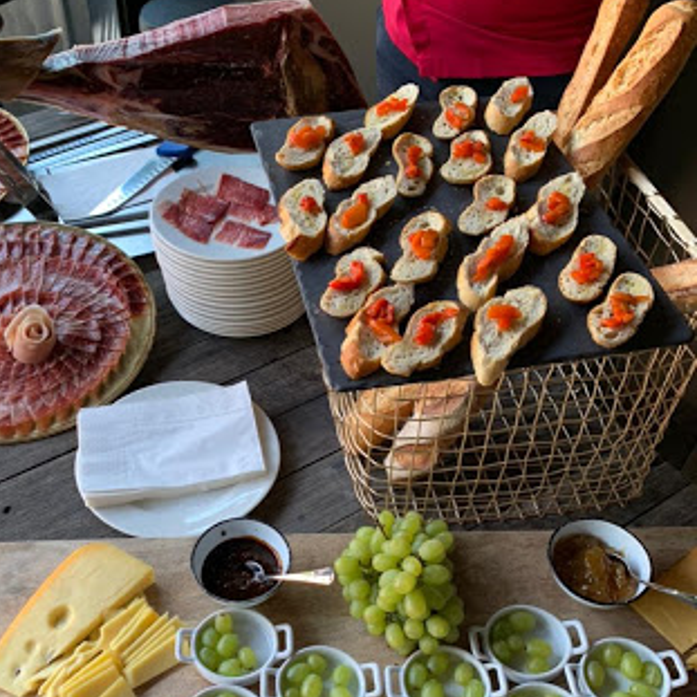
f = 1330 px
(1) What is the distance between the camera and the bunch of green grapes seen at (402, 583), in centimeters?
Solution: ~111.7 cm
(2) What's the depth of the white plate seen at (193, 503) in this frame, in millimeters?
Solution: ~1281 mm
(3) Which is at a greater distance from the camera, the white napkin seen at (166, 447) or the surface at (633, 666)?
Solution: the white napkin seen at (166, 447)
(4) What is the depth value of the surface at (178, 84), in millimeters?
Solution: ~1514 mm
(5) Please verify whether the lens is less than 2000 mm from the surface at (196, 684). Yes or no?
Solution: yes
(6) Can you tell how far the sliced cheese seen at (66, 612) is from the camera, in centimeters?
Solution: ~118.6 cm
